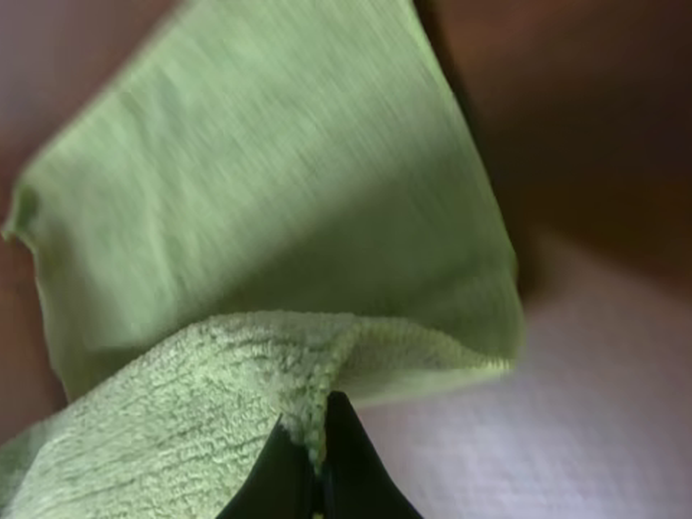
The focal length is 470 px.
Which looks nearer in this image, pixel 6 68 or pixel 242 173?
pixel 242 173

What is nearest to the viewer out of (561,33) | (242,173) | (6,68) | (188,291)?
(561,33)

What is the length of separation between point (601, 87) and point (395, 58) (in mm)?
58

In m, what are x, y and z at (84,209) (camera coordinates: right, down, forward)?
(-0.152, -0.029, 0.259)

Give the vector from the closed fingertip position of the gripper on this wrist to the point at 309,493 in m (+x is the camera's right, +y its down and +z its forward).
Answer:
(0.002, -0.003, -0.033)

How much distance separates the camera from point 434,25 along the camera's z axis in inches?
5.69

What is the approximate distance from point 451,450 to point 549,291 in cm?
6.2

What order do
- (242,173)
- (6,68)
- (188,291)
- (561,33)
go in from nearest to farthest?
1. (561,33)
2. (242,173)
3. (188,291)
4. (6,68)

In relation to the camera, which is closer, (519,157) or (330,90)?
(519,157)

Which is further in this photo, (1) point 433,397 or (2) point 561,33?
(1) point 433,397

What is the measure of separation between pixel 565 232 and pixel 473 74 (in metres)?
0.053

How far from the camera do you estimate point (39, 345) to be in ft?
1.062

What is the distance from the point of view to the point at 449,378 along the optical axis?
0.149 m

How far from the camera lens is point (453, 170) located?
0.139 metres

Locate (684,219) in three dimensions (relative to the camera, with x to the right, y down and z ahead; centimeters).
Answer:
(8.1, -1.0, 11.7)

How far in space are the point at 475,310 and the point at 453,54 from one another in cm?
7.7

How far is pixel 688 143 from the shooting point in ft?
0.379

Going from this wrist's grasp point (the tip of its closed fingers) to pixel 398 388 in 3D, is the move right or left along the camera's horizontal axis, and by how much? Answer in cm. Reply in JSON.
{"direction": "right", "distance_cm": 2.4}

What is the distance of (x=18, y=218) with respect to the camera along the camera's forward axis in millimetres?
300

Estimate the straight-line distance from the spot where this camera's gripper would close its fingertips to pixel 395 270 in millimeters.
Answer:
68

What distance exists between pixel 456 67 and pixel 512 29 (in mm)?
18

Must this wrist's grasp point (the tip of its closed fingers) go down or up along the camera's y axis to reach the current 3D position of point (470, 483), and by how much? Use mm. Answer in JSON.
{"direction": "down", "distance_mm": 38}

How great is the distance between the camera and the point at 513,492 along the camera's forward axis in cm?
14.6

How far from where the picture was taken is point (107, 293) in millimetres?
252

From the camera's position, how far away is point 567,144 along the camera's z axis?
12.9cm

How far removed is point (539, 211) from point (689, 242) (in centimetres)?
3.4

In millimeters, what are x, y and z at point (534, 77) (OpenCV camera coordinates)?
(51, -50, 131)
